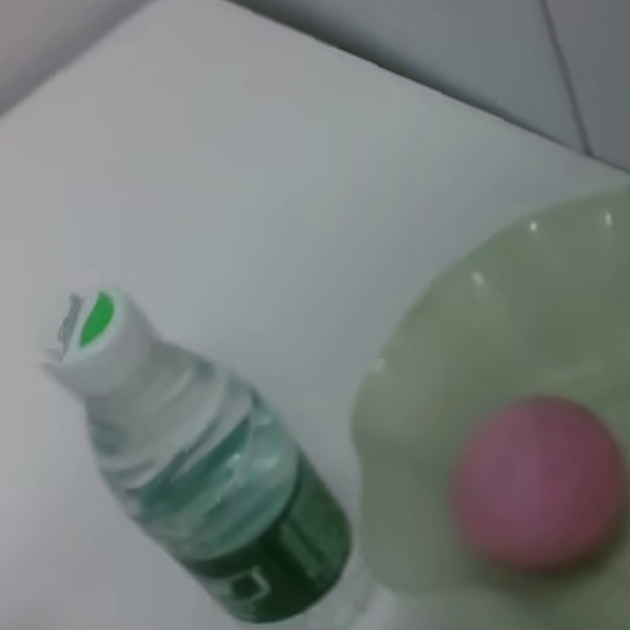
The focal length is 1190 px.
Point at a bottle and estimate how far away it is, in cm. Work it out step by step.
Position in the image: (201, 463)
Edge pixels: (143, 529), (267, 405)
Size in the image = √((267 − 143)² + (529 − 405)²) = 175 px
Real size ≈ 5.7 cm
Depth = focal length × real size / size in the image = 1190 × 5.7 / 175 = 38.8 cm
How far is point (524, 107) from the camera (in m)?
0.60
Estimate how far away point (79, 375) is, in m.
0.35
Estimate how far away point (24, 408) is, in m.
0.60
